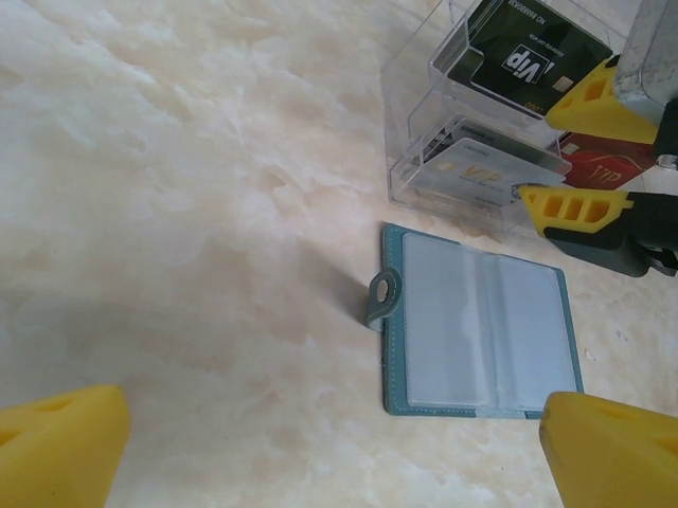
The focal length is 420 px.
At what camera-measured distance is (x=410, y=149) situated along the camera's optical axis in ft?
0.807

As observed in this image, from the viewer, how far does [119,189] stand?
7.06 inches

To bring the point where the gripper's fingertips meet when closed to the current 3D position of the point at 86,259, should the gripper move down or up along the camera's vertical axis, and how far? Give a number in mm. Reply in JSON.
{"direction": "up", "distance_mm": 33}

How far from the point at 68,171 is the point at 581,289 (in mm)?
342

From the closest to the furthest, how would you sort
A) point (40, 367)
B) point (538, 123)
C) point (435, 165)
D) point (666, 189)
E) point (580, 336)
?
point (40, 367) < point (435, 165) < point (538, 123) < point (580, 336) < point (666, 189)

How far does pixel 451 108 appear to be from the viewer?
237 millimetres

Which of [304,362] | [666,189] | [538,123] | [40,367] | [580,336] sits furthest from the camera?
[666,189]

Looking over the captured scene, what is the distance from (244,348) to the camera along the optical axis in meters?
0.183

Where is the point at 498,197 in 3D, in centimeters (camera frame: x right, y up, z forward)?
(10.9, 3.9, 27.1)

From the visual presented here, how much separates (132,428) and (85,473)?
0.081 meters

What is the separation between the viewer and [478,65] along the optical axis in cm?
22.9

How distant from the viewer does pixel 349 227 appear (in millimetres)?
232

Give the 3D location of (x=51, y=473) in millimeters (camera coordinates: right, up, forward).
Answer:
(-48, -37, 70)

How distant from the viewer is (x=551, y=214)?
20.7cm

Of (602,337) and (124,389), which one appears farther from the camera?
(602,337)

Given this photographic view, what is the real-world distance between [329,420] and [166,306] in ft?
0.291

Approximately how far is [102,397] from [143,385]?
0.269ft

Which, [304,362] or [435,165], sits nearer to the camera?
[304,362]

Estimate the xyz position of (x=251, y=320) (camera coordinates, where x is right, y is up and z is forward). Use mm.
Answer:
(-36, -28, 188)

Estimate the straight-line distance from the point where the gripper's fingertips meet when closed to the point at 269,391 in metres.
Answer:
0.096

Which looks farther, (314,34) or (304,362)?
(314,34)

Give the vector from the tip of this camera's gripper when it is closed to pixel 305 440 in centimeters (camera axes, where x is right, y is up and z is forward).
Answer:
(-1.2, -4.6, 8.8)

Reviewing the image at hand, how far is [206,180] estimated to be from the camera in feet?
0.657

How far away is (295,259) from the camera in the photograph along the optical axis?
209 mm

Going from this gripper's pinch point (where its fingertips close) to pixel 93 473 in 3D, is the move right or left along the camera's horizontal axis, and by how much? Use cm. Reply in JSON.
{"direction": "left", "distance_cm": 4.8}

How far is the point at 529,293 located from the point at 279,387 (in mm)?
178

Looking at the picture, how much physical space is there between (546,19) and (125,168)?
22.3 centimetres
